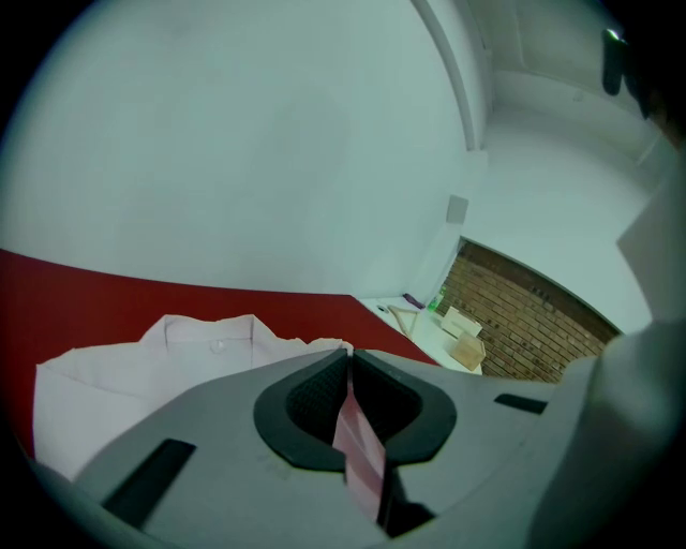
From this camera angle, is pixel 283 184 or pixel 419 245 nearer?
pixel 283 184

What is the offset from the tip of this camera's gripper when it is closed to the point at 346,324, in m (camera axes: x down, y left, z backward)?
(0.103, 0.006, -0.350)

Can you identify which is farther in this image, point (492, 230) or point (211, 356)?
point (492, 230)

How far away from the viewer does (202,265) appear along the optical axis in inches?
11.33

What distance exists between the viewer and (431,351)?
0.510m

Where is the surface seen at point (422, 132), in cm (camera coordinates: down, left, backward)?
(-61.6, -33.9, -54.7)

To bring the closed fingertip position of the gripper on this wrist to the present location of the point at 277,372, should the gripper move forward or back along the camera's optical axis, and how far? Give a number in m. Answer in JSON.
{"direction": "back", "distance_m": 0.040}

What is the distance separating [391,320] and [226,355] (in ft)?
1.905

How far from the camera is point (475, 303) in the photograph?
1118 mm

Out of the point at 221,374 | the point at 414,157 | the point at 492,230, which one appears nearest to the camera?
the point at 221,374

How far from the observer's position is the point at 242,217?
0.311 metres

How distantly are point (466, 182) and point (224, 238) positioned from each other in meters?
1.560

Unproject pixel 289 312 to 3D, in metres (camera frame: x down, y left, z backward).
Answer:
(0.105, 0.142, -0.389)

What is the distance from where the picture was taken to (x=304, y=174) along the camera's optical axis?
35.7 cm

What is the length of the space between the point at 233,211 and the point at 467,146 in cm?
160.8

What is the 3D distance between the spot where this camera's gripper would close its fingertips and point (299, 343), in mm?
213

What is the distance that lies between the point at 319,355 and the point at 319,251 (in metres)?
0.428

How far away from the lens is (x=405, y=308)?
2.936ft

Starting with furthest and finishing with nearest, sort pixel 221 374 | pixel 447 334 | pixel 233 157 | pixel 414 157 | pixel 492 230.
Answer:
pixel 492 230 > pixel 447 334 > pixel 414 157 > pixel 233 157 > pixel 221 374

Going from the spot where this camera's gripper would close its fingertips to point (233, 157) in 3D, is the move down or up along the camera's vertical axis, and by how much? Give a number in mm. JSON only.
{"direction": "up", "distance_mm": 278}

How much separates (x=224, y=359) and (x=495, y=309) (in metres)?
1.610

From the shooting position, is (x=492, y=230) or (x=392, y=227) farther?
(x=492, y=230)

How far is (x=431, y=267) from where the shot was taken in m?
1.188

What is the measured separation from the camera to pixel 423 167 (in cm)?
67.0

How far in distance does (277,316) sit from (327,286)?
26.8 centimetres

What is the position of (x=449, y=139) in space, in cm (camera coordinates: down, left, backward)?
(-79.0, -62.2, -71.4)

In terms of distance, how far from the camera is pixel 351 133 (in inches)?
14.67
